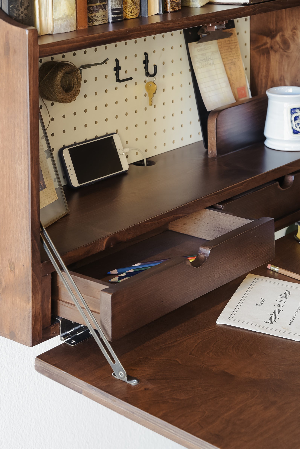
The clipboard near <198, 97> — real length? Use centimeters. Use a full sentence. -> The longest visible dimension of the clipboard near <198, 97> is 23.2 centimeters.
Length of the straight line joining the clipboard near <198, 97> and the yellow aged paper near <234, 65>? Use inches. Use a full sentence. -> The clipboard near <198, 97> and the yellow aged paper near <234, 65> sit about 5.4 inches from each other.
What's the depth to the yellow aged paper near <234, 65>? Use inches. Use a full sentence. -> Seen from the camera, the yellow aged paper near <234, 65> lies at a depth of 62.9 inches.
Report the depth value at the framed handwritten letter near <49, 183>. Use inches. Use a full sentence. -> From the lens, the framed handwritten letter near <49, 183> is about 45.8 inches away.
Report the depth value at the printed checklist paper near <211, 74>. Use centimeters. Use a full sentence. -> The printed checklist paper near <211, 74> lies at roughly 153.7 centimeters from the camera.
